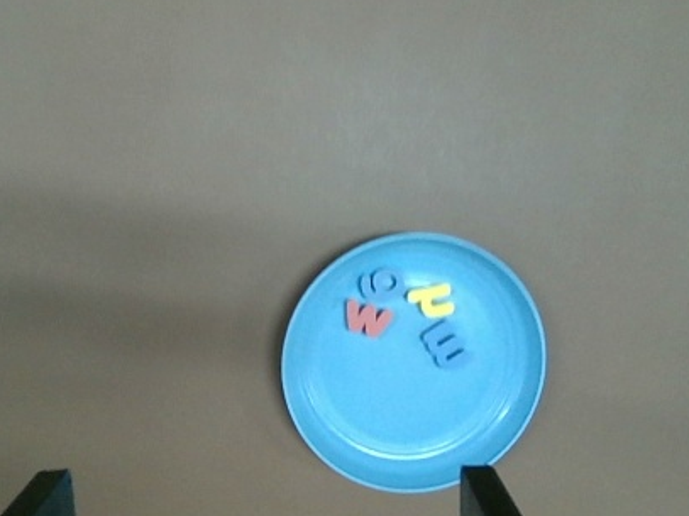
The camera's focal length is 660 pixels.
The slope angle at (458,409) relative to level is 4 deg.
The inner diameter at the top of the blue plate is 7.3 inches.
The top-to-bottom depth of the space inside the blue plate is 0.7 inches.
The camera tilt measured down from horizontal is 80 deg.
